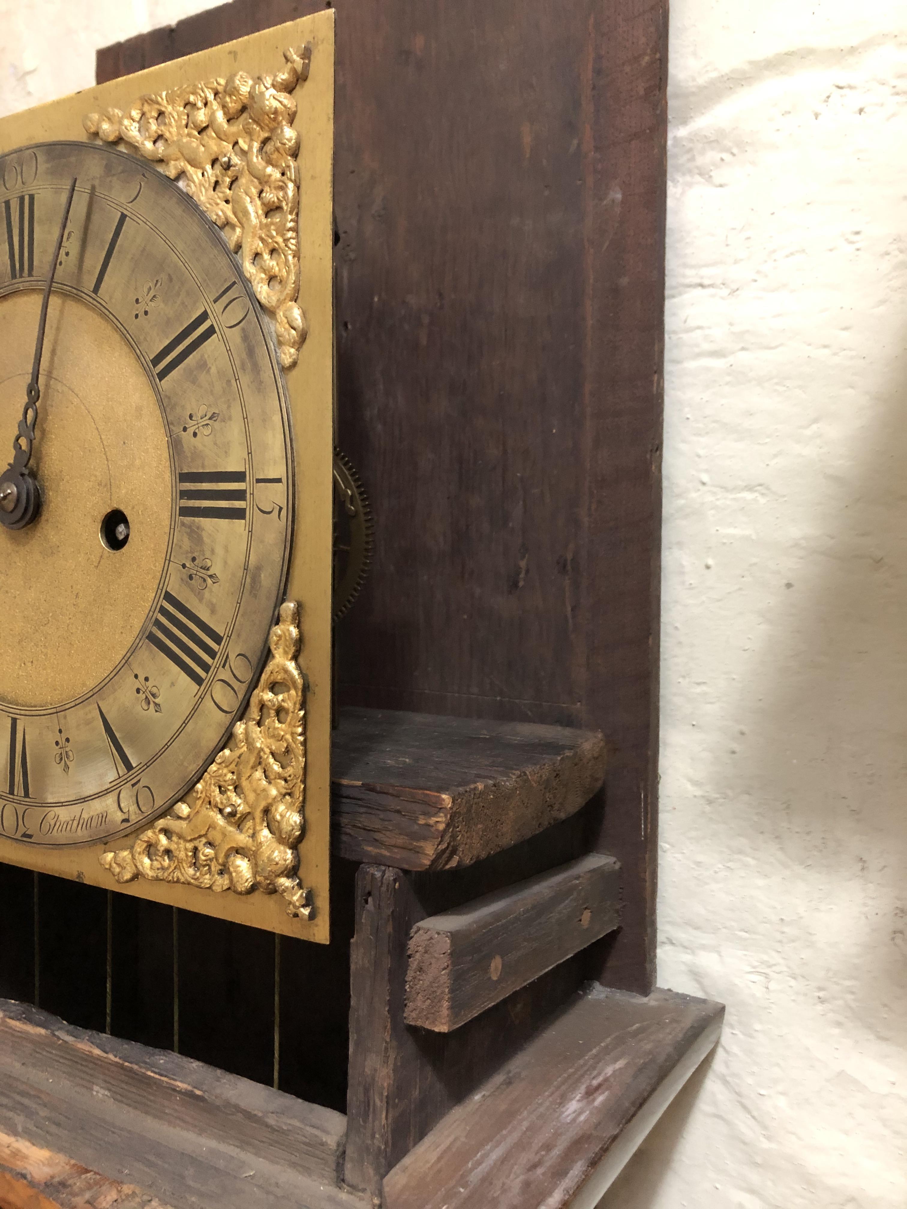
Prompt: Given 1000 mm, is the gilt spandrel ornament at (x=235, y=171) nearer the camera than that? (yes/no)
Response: yes

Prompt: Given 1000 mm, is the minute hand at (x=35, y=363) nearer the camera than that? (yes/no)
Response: yes

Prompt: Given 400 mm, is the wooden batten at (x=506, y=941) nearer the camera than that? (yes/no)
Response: no

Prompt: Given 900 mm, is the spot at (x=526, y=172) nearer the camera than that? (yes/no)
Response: yes

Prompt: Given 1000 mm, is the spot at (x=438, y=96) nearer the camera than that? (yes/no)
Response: yes

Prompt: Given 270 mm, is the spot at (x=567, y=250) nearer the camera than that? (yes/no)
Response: no

